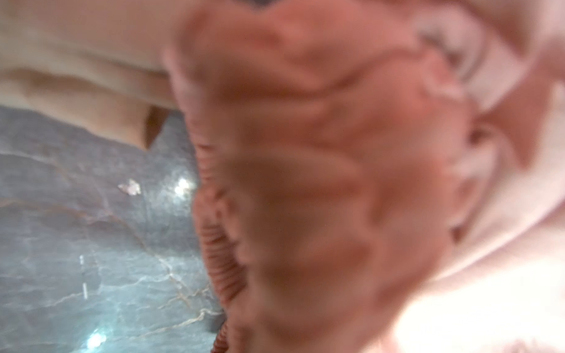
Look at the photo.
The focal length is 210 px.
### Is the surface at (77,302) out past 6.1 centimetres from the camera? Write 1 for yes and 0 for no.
1

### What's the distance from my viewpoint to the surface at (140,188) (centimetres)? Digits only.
7.1

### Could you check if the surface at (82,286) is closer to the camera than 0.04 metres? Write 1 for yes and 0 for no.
0

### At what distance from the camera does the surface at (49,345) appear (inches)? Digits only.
4.0

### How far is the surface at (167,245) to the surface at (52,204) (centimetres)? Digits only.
3.8

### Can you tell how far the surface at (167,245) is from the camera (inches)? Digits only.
3.3

